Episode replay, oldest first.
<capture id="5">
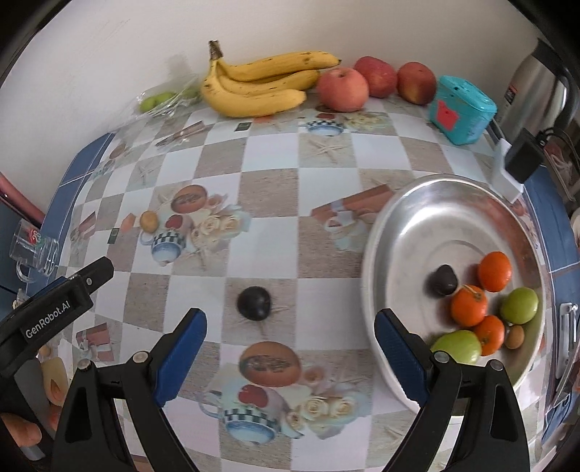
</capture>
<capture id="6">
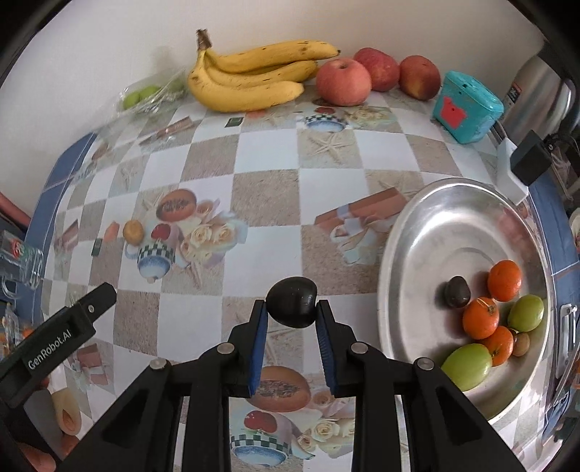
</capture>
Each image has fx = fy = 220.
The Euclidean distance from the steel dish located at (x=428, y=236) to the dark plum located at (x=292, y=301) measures 0.149 m.
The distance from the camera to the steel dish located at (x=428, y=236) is 0.176 m.
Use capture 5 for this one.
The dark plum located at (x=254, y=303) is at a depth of 0.170 m.
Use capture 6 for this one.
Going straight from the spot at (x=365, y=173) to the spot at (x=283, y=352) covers 0.183 m.
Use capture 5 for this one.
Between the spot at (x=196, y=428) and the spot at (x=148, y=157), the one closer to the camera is the spot at (x=196, y=428).
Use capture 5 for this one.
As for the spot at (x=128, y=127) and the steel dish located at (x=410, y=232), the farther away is the spot at (x=128, y=127).
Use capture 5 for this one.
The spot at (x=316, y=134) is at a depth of 0.256 m.
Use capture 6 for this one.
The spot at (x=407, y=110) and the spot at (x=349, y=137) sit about 0.128 m from each other.
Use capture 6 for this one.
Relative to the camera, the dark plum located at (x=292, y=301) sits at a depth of 0.107 m.
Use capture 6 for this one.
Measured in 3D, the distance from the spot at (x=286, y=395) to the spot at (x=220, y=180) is 0.211 m.
